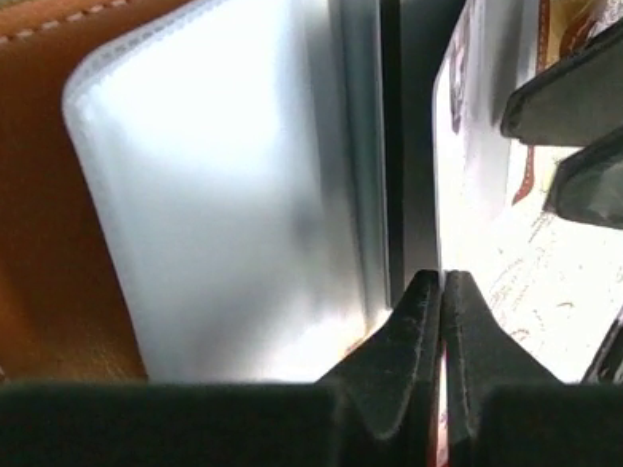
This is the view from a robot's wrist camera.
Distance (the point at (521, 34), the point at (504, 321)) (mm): 122
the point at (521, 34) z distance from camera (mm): 168
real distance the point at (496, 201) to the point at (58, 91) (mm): 139
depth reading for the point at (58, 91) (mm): 92
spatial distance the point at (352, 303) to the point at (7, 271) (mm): 84
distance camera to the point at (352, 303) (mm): 165
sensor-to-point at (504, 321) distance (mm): 253
